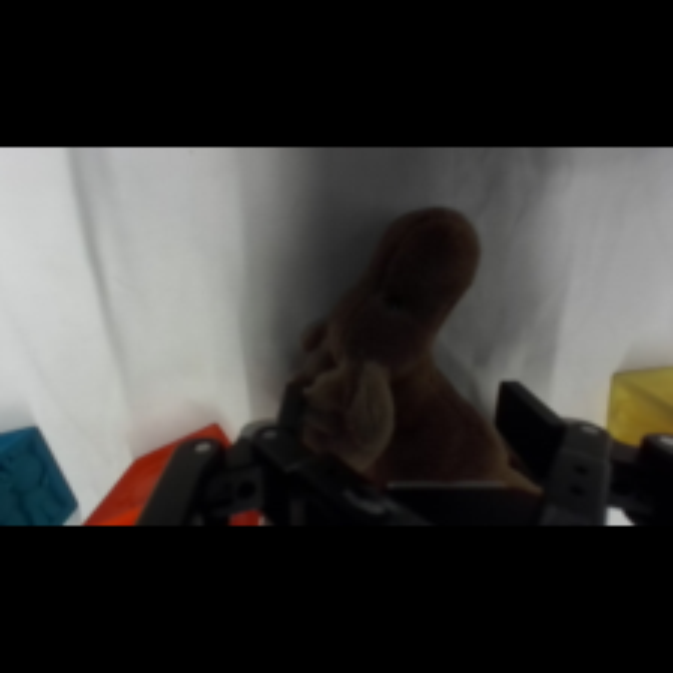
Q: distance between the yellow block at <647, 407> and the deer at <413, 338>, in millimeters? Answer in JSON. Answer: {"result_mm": 134}
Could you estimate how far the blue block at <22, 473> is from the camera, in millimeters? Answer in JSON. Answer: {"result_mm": 189}
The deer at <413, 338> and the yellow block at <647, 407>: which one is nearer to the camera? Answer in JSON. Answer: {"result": "deer"}
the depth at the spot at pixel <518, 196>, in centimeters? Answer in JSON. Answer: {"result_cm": 16.6}
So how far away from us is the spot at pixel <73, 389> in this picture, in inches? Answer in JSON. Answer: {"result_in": 7.6}
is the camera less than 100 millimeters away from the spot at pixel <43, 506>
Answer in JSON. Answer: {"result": false}
